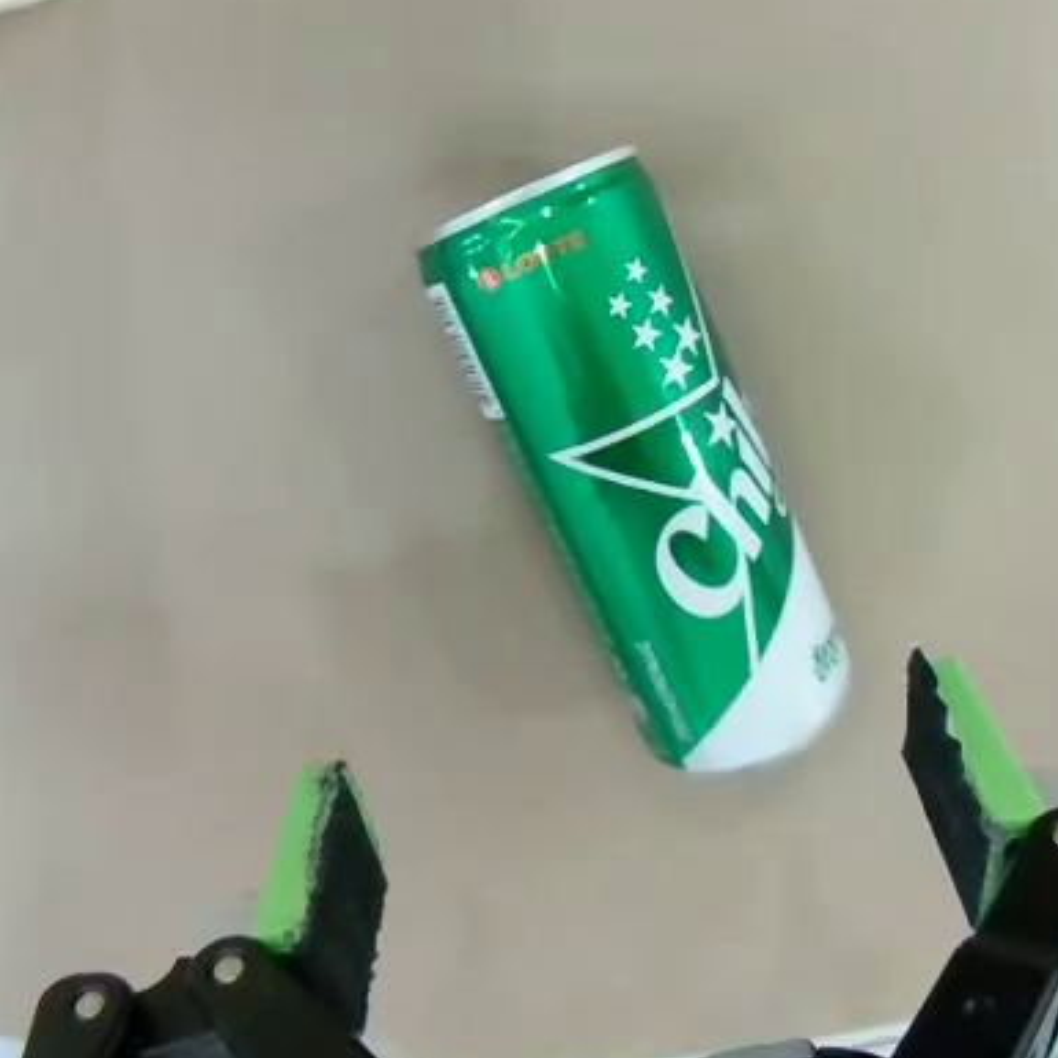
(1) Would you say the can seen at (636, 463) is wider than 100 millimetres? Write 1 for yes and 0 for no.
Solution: 0
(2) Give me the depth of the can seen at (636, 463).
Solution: 18.8 centimetres
